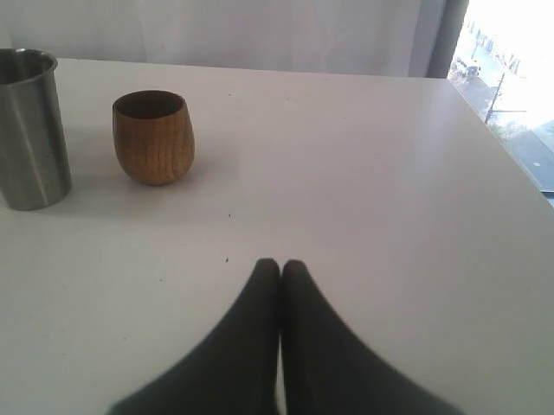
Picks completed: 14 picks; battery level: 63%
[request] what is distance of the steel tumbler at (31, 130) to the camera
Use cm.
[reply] Around 36.4 centimetres.
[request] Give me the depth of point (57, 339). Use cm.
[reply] 30.0 centimetres or so.
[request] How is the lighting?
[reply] Bright daylight from a window
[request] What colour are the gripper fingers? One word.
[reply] Black
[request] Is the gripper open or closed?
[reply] Closed, or nearly so
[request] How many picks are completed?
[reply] 14 picks have been completed.
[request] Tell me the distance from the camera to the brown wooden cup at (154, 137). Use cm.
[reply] It's 41.8 centimetres away.
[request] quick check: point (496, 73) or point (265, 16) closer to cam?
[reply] The closer one is point (265, 16).
